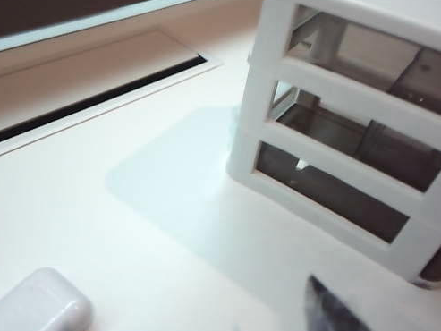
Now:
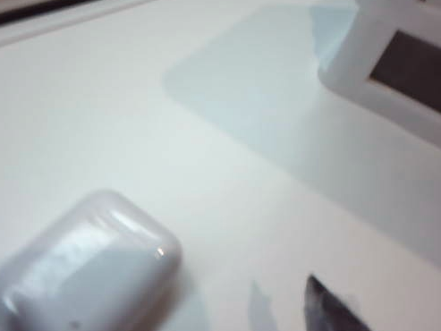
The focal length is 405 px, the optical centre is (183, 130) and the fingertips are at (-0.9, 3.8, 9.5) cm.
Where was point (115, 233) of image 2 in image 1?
[46, 297]
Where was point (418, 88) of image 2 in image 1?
[284, 178]
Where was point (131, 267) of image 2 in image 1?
[54, 319]
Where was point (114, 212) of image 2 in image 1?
[47, 283]
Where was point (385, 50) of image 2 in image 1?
[259, 152]
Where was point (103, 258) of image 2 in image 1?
[35, 314]
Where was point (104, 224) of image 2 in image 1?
[39, 292]
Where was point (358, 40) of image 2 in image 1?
[239, 145]
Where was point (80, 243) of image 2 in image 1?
[21, 305]
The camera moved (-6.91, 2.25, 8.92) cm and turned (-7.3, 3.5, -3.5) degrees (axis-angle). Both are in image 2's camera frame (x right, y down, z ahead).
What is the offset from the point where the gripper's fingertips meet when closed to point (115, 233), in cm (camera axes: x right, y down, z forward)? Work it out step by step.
In image 1: (46, 297)
Lens distortion: small
Corrected for the turn = (46, 297) rotated by (7.3, -3.5, 3.5) degrees = (16, 233)
Parallax in x = 16 - 115 = -99 px
Pixels from centre = 16 - 183 = -167 px
Depth = (focal length * move right - pixels from centre * move ahead) / parallax = (405 * (-6.91) - (-167) * 8.92) / (-99) = (-2798.55 - (-1489.64)) / (-99) = -1308.91 / (-99) = 13.2 cm
Right of the camera = (x - centre x) * depth / focal length = (115 - 183) * 13.2 / 405 = -2.2 cm
Down from the camera = (y - centre y) * depth / focal length = (233 - 130) * 13.2 / 405 = 3.4 cm
From the fingertips = (right, down, depth) - fingertips = (-2.2, 3.4, 13.2) - (-0.9, 3.8, 9.5) = (-1.3, -0.4, 3.7) cm
Between the fingers? no
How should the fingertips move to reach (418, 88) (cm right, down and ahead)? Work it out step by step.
In image 1: (284, 178)
Lens distortion: small
Corrected for the turn = (284, 178) rotated by (7.3, -3.5, 3.5) degrees = (256, 131)
Parallax in x = 256 - 418 = -162 px
Pixels from centre = 256 - 183 = 73 px
Depth = (focal length * move right - pixels from centre * move ahead) / parallax = (405 * (-6.91) - 73 * 8.92) / (-162) = (-2798.55 - 651.16) / (-162) = -3449.71 / (-162) = 21.3 cm
Right of the camera: about 12.2 cm
Down from the camera: about -2.2 cm
From the fingertips = (right, down, depth) - fingertips = (12.2, -2.2, 21.3) - (-0.9, 3.8, 9.5) = (13.1, -6.0, 11.8) cm
Between the fingers? no
